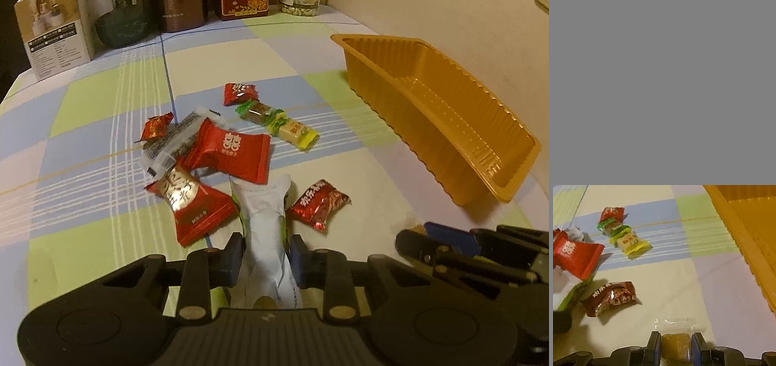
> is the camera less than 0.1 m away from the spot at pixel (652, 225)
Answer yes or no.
no
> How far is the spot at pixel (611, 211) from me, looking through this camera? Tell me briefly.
Somewhere near 0.320 m.
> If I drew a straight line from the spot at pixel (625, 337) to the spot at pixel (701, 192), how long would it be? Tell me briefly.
That's roughly 0.263 m.
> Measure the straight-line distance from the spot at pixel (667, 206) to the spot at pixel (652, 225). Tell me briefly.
It's about 0.051 m.
